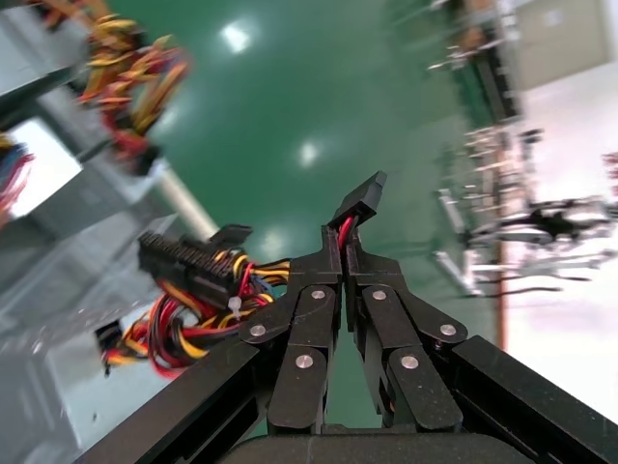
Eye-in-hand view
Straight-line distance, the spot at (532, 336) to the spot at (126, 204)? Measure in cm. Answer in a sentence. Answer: The actual distance between the spot at (532, 336) and the spot at (126, 204) is close to 488.7 cm.
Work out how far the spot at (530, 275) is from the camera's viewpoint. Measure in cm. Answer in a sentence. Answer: Looking through the camera, the spot at (530, 275) is about 467.7 cm away.
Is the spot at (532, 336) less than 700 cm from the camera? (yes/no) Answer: yes
